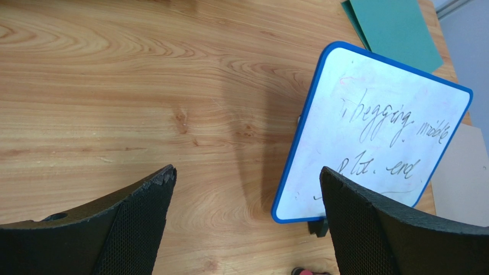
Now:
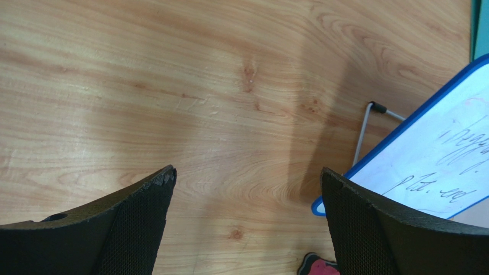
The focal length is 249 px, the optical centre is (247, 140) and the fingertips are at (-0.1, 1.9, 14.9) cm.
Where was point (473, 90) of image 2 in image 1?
[337, 72]
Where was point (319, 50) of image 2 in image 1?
[237, 88]
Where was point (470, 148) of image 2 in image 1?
[377, 120]
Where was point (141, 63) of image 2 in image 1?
[84, 132]
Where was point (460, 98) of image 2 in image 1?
[333, 80]
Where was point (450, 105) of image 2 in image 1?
[330, 88]
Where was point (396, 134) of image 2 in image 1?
[302, 123]
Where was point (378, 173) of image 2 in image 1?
[312, 163]
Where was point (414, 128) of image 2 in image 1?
[313, 114]
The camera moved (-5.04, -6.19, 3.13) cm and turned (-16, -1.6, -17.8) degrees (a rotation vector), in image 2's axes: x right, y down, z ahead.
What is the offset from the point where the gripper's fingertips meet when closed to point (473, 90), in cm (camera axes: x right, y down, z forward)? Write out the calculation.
Same point in image 1: (337, 72)
Lens distortion: small
With the camera's turn undone = (337, 72) rotated by (16, 1.6, 17.8) degrees = (385, 27)
Shift in x = 385 - 473 = -88 px
Pixels from centre = 385 - 247 = 138 px
Depth = (focal length · move right - pixels from centre · move ahead) / shift = (249 · (-5.04) - 138 · 3.13) / (-88) = (-1254.96 - 431.94) / (-88) = -1686.9 / (-88) = 19.2 cm
Right of the camera ≈ 17.6 cm
Down from the camera ≈ -3.9 cm
From the fingertips = (right, down, depth) - fingertips = (17.6, -3.9, 19.2) - (-0.1, 1.9, 14.9) = (17.7, -5.8, 4.3) cm
Would the fingertips close on that exact spot? no
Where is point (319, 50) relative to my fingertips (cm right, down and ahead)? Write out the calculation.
Same point in image 1: (237, 88)
Lens distortion: small
With the camera's turn undone = (237, 88) rotated by (16, 1.6, 17.8) degrees = (273, 10)
Shift in x = 273 - 319 = -46 px
Pixels from centre = 273 - 247 = 26 px
Depth = (focal length · move right - pixels from centre · move ahead) / shift = (249 · (-5.04) - 26 · 3.13) / (-46) = (-1254.96 - 81.38) / (-46) = -1336.34 / (-46) = 29.1 cm
Right of the camera = (x - centre x) · depth / focal length = (319 - 247) · 29.1 / 249 = 8.4 cm
Down from the camera = (y - centre y) · depth / focal length = (50 - 140) · 29.1 / 249 = -10.5 cm
From the fingertips = (right, down, depth) - fingertips = (8.4, -10.5, 29.1) - (-0.1, 1.9, 14.9) = (8.5, -12.4, 14.2) cm
Would the fingertips close on that exact spot? no
